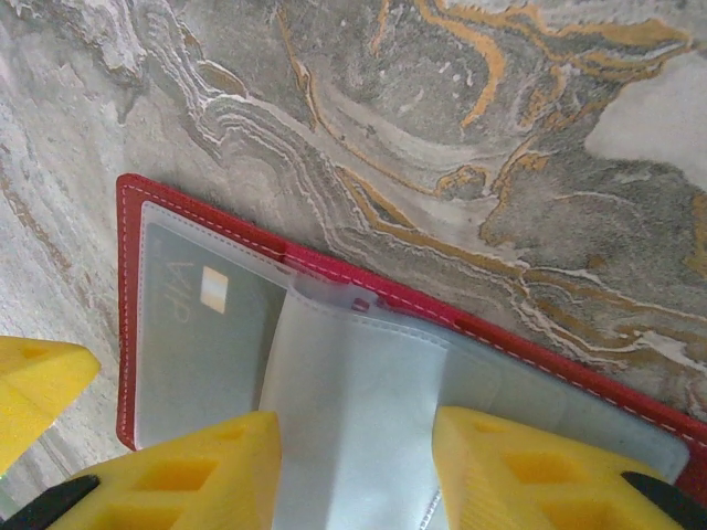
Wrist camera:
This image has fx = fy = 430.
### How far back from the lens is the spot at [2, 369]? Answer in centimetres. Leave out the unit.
11.7

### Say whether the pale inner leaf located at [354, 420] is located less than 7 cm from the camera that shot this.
nope

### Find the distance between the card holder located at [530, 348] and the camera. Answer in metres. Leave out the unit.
0.084

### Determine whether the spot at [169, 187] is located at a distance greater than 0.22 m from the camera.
nope

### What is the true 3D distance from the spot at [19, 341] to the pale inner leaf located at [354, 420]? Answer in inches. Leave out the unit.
4.1

